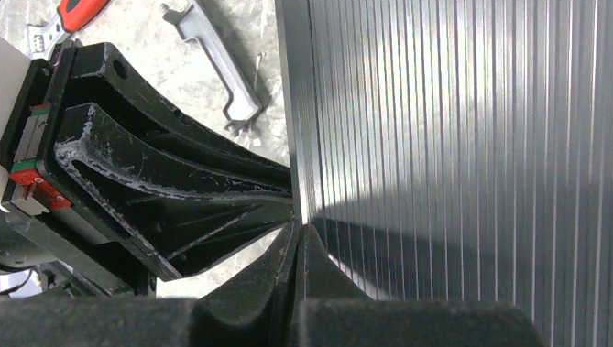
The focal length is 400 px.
From the viewpoint of this photo, point (x=447, y=89) is 0.11 m away.
Along the camera's viewing axis, point (x=296, y=276) is 0.10 m out.
Measured in 3D, the distance from point (x=447, y=89) to point (x=296, y=276) is 0.07 m.
Depth comparison of point (x=46, y=219) and point (x=539, y=172): the farther is point (x=46, y=219).
Of point (x=37, y=149) and point (x=300, y=273), the camera is farther from point (x=37, y=149).
Measured from the camera, point (x=603, y=146) is 0.09 m away.
